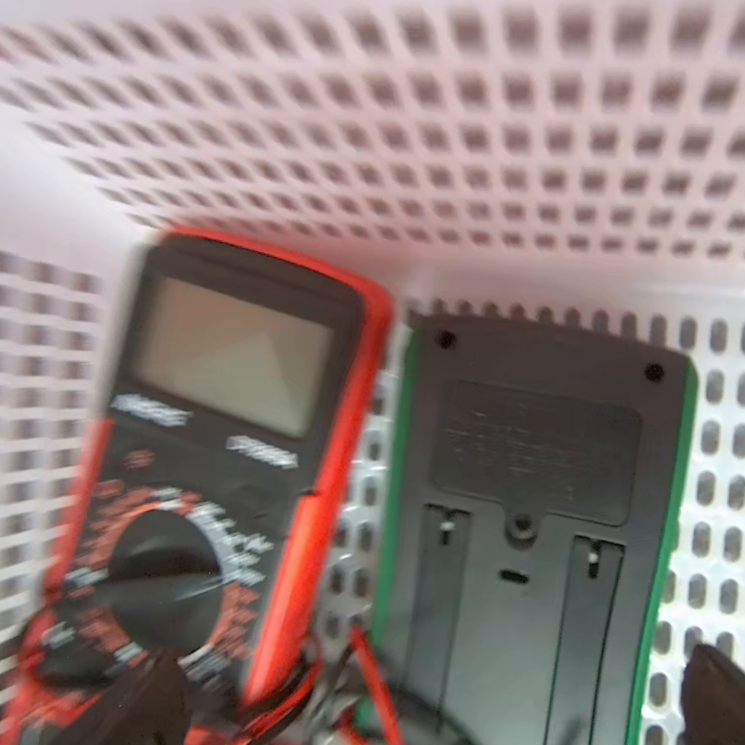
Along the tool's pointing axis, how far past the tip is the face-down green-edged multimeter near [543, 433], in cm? 6.6 cm.
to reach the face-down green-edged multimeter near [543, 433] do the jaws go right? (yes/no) Yes.
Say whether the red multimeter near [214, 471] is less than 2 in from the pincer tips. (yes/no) No.
